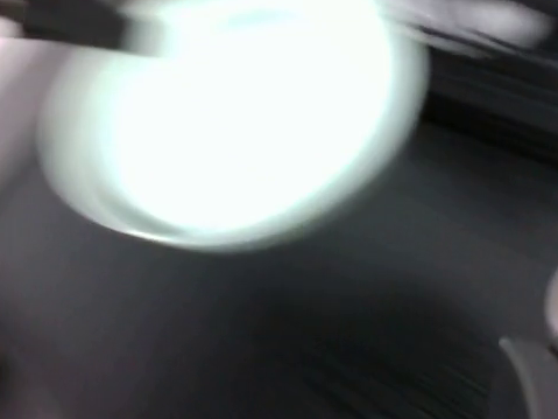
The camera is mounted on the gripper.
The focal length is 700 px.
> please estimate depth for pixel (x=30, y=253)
614mm
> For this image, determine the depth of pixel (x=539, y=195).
475mm
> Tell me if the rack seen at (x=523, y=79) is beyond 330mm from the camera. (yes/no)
yes
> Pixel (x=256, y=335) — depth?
489mm
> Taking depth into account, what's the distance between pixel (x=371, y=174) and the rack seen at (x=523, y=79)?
127mm
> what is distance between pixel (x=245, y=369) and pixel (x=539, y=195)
228mm
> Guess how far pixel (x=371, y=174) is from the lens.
534mm
